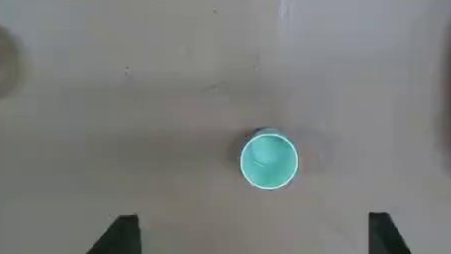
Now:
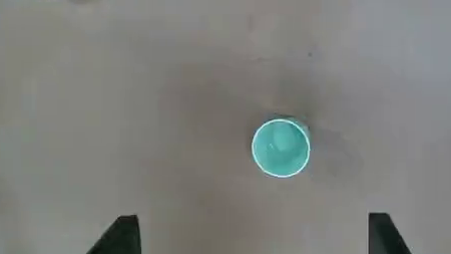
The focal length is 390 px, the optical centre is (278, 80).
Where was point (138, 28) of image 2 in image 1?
[75, 101]
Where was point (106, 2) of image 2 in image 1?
[28, 87]
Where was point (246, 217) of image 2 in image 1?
[255, 236]
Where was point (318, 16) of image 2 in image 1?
[253, 26]
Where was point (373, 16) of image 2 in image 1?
[303, 9]
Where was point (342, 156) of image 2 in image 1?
[321, 144]
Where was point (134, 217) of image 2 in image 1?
on the gripper
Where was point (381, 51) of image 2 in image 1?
[321, 38]
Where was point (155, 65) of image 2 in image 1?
[109, 131]
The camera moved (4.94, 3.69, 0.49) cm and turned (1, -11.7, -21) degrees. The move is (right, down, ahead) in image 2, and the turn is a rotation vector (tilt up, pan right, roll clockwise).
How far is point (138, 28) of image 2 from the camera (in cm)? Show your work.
Same point in image 1: (75, 101)
Lens distortion: small
Corrected for the turn = (75, 101) rotated by (-1, 11.7, 21) degrees = (170, 51)
Shift in x = 170 - 138 = 32 px
Pixels from centre = 170 - 278 = -108 px
Depth = (focal length × move right - pixels from centre × move ahead) / shift = (390 × 4.94 - (-108) × 0.49) / 32 = (1926.6 - (-52.92)) / 32 = 1979.52 / 32 = 61.9 cm
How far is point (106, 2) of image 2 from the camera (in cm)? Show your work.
Same point in image 1: (28, 87)
Lens distortion: small
Corrected for the turn = (28, 87) rotated by (-1, 11.7, 21) degrees = (138, 25)
Shift in x = 138 - 106 = 32 px
Pixels from centre = 138 - 278 = -140 px
Depth = (focal length × move right - pixels from centre × move ahead) / shift = (390 × 4.94 - (-140) × 0.49) / 32 = (1926.6 - (-68.6)) / 32 = 1995.2 / 32 = 62.4 cm
